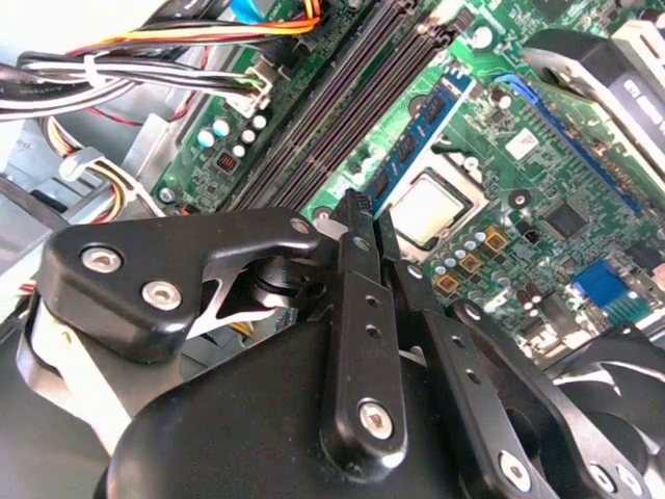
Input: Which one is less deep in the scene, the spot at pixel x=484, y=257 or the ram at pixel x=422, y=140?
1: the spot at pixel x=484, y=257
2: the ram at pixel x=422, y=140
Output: 2: the ram at pixel x=422, y=140
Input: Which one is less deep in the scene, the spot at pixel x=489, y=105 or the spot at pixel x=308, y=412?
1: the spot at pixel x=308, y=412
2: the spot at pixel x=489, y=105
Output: 1: the spot at pixel x=308, y=412
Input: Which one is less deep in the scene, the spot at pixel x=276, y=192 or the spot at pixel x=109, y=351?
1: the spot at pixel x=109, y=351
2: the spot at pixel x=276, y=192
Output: 1: the spot at pixel x=109, y=351
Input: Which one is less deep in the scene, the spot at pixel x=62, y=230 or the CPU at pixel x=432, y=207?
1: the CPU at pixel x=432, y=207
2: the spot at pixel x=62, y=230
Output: 2: the spot at pixel x=62, y=230
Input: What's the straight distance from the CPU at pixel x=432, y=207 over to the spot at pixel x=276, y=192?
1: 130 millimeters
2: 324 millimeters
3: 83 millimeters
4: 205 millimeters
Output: 3: 83 millimeters
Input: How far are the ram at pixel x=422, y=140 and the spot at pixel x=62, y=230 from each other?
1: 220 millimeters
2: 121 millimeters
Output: 2: 121 millimeters
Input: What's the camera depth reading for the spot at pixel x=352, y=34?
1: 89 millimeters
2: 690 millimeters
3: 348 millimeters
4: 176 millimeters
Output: 4: 176 millimeters
